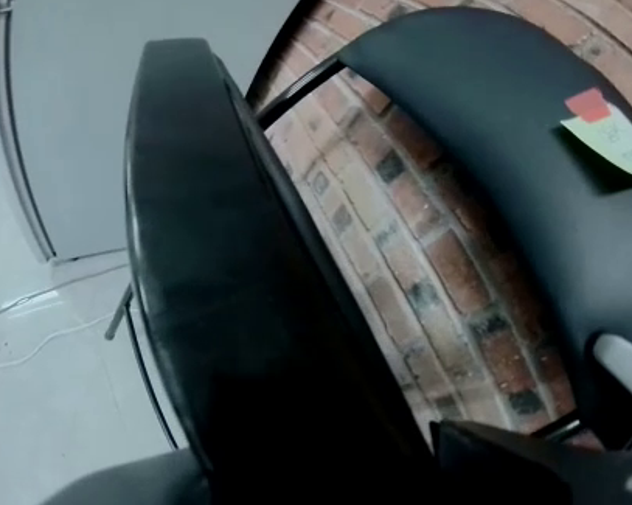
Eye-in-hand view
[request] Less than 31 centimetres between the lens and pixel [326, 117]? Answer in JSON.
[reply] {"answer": false}
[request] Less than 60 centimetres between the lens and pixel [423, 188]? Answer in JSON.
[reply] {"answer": true}
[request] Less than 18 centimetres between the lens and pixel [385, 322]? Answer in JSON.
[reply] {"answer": false}
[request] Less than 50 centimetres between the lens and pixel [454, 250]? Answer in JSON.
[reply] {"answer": true}
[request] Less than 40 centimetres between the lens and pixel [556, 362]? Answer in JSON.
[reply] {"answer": true}
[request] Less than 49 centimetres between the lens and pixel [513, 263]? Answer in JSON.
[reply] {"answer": true}
